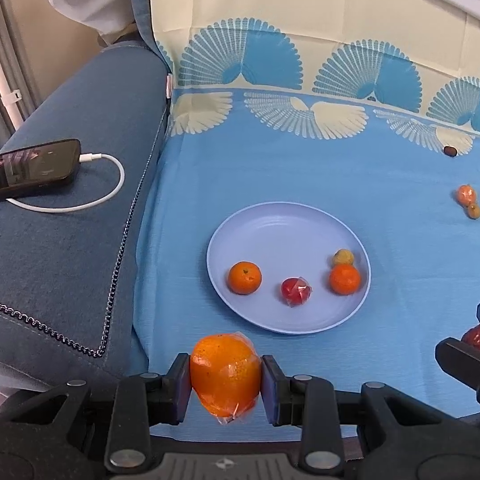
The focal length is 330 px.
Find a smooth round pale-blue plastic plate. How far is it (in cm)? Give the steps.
Position in the image: (282, 225)
Opposite edges: (206, 268), (370, 268)
Apparent size = 370 − 206 = 164 px
Actual size ≈ 20.1 cm
Distance = focal length × actual size ÷ apparent size = 330 × 20.1 ÷ 164 = 40.4 cm
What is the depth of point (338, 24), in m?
0.515
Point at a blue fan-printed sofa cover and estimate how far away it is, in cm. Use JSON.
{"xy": [393, 260], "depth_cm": 41.8}
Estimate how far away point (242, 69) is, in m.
0.602
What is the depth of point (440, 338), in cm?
34.6
